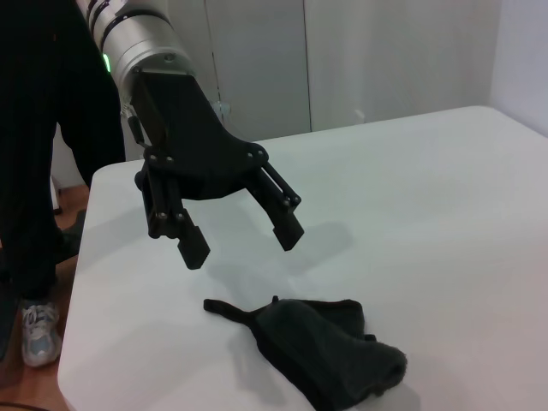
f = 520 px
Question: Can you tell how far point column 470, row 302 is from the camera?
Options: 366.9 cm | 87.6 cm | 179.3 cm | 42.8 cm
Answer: 42.8 cm

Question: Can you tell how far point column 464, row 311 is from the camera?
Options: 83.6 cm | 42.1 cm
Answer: 42.1 cm

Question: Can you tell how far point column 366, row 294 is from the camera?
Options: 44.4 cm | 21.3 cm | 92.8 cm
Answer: 44.4 cm

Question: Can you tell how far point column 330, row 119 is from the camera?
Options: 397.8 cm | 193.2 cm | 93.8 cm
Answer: 193.2 cm

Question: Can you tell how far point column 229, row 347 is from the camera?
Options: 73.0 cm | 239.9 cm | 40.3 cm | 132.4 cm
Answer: 40.3 cm

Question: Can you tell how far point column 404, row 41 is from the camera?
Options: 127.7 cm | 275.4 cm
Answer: 127.7 cm

